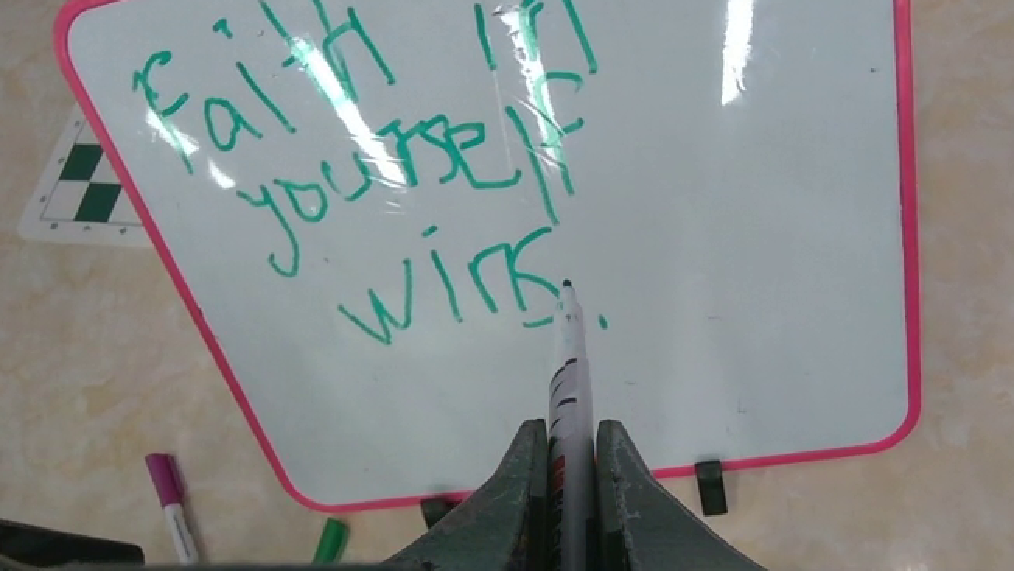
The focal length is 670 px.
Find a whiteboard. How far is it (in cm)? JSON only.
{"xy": [411, 136], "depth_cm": 28.8}
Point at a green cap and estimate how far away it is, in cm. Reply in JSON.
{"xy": [333, 532], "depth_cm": 40.4}
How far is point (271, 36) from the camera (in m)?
0.275
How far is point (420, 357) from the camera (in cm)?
33.9
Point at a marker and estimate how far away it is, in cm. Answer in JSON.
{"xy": [159, 462], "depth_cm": 44.7}
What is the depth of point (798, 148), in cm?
27.1
